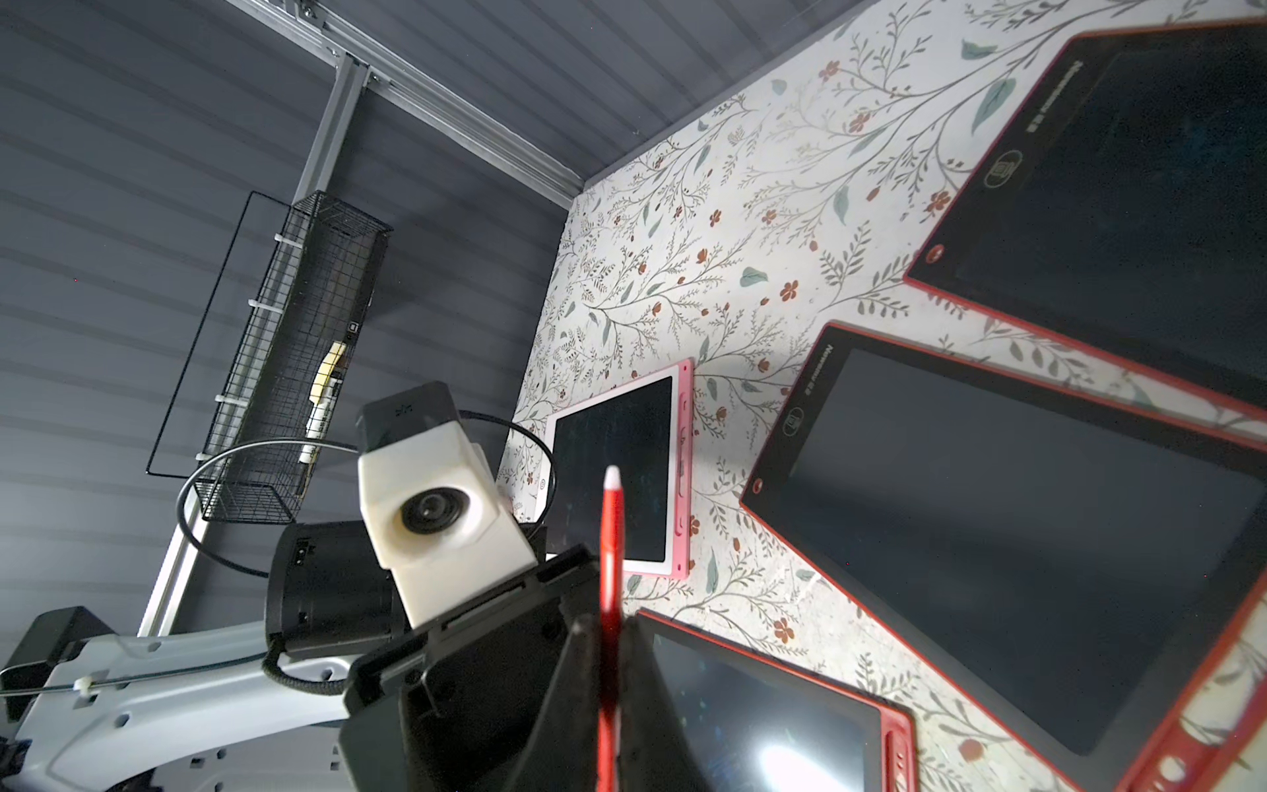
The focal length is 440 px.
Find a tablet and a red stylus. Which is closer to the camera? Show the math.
Tablet: pixel (1040, 529), depth ≈ 20.6 cm
Red stylus: pixel (609, 669), depth ≈ 8.0 cm
Compare the depths: 8.0 < 20.6
Closer to the camera: red stylus
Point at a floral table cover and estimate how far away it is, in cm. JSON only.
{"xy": [759, 229], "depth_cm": 40.5}
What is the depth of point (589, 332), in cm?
61.0
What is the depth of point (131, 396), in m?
0.540
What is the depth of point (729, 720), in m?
0.300
